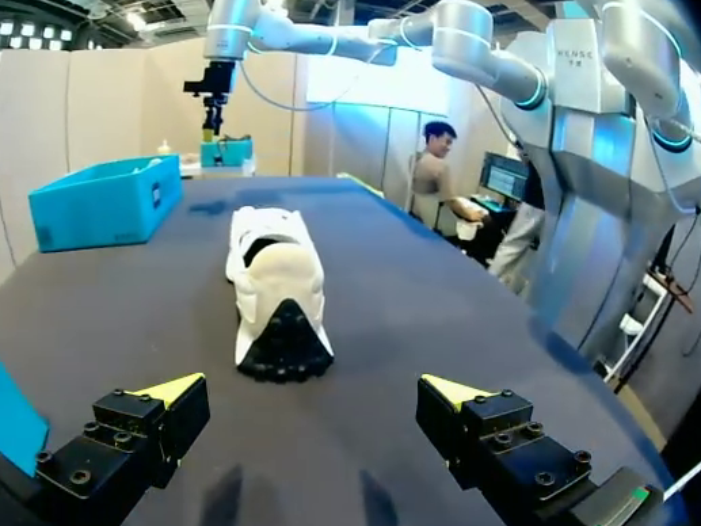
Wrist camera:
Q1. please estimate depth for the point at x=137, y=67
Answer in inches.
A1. 65.3

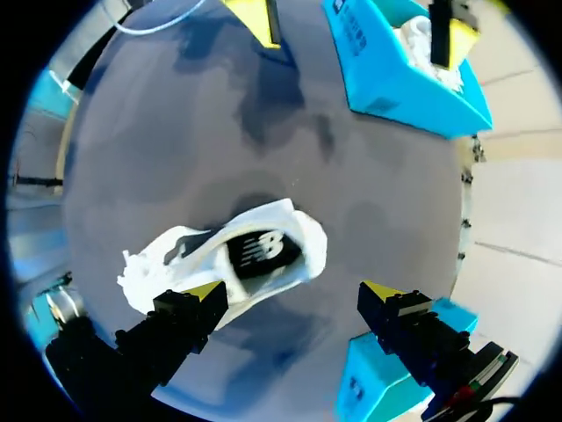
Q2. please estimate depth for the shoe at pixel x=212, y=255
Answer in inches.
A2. 5.9

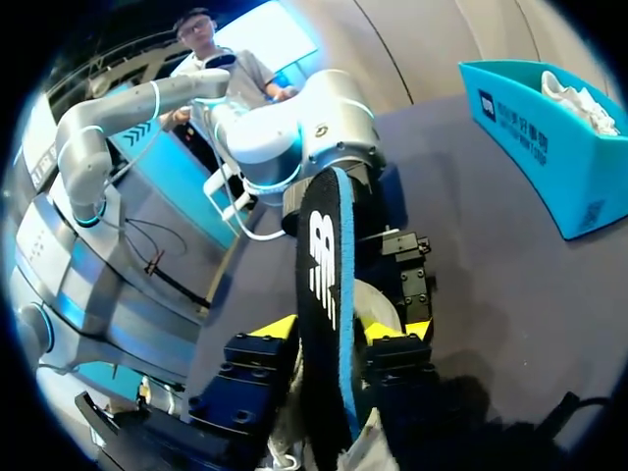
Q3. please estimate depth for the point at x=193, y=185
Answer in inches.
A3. 80.0

